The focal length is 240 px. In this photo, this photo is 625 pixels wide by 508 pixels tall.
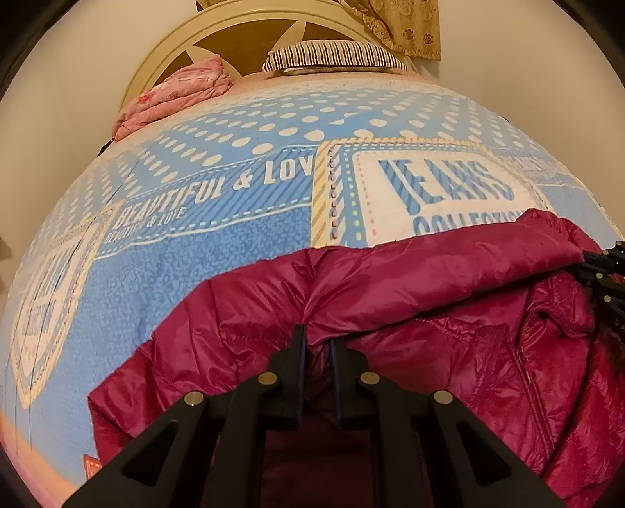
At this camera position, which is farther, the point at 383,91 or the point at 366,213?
the point at 383,91

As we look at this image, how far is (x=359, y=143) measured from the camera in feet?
0.927

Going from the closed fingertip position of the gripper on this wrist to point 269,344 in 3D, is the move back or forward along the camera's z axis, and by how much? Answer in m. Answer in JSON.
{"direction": "back", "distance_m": 0.020}

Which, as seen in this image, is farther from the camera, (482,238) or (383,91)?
(383,91)

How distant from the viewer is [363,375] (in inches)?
3.02

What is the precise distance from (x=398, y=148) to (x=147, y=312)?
330 millimetres

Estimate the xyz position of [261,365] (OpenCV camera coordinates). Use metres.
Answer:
(-0.024, 0.044, 0.103)

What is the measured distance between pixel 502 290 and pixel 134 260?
30.7 cm

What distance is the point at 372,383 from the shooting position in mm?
73

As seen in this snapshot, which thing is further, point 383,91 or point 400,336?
point 383,91

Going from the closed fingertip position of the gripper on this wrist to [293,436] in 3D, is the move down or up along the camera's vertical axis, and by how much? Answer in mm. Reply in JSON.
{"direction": "down", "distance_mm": 41}

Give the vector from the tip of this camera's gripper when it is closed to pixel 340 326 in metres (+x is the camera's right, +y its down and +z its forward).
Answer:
(0.011, -0.010, -0.027)

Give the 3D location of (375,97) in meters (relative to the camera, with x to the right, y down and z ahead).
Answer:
(0.144, -0.407, 0.450)

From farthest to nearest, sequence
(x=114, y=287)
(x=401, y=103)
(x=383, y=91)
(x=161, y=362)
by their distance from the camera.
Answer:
(x=383, y=91) > (x=401, y=103) > (x=114, y=287) > (x=161, y=362)

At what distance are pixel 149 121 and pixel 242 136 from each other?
2.414 ft

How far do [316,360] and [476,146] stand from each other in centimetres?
40.9

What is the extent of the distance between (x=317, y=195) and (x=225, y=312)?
144 millimetres

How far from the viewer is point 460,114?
402 mm

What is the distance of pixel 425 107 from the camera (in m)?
0.406

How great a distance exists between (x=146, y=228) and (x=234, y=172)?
0.124 metres

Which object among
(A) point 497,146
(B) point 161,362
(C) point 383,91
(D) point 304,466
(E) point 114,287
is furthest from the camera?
(C) point 383,91

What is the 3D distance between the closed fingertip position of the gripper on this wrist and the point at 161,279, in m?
0.134

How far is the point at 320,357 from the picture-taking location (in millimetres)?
103

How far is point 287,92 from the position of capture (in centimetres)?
54.8

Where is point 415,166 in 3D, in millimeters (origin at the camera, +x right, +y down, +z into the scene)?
(117, -119, 244)

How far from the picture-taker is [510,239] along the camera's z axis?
0.114 metres

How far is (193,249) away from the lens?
187mm
